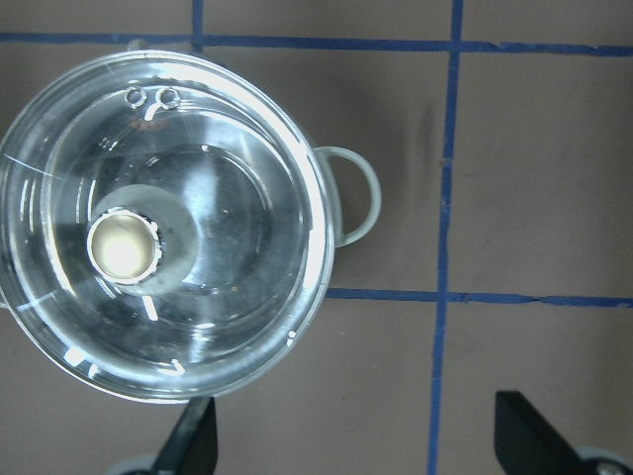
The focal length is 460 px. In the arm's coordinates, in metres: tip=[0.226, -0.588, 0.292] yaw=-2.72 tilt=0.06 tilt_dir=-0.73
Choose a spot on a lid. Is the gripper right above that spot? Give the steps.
Lid: at (168, 237)
Going straight down, the gripper lands at: (339, 279)
Gap right in the picture: about -0.104 m
Gap up in the picture: about 0.054 m
Picture right, in the arm's axes = (cos(yaw), sin(yaw)) = (cos(-2.72), sin(-2.72)) = (-0.912, -0.409)
Picture up, in the arm's axes = (-sin(yaw), cos(yaw)) = (0.409, -0.912)
Move = gap right * picture right + gap up * picture up = -0.104 * (-0.912, -0.409) + 0.054 * (0.409, -0.912) = (0.117, -0.007) m
Goal = tip + move = (0.226, -0.588) + (0.117, -0.007) = (0.343, -0.595) m
Distance to move = sqrt(0.117^2 + (-0.007)^2) = 0.117 m
Lined up (within 0.02 m)? 0.117 >= 0.02, so no
